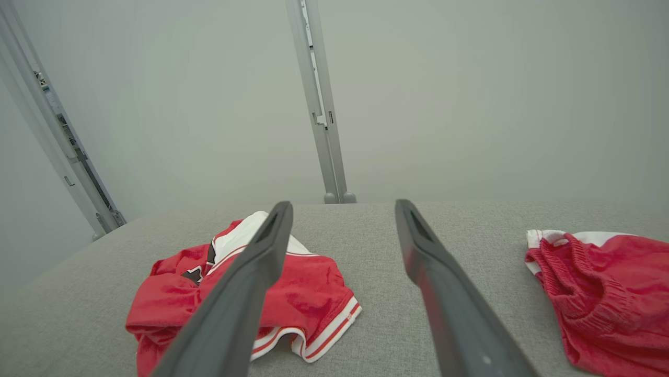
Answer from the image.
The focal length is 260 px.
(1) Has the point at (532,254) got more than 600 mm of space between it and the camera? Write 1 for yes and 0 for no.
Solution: 0
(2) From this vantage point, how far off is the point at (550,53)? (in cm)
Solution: 57.0 cm.
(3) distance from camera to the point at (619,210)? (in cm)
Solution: 35.8 cm.
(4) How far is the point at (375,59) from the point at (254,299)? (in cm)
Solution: 70.8 cm.
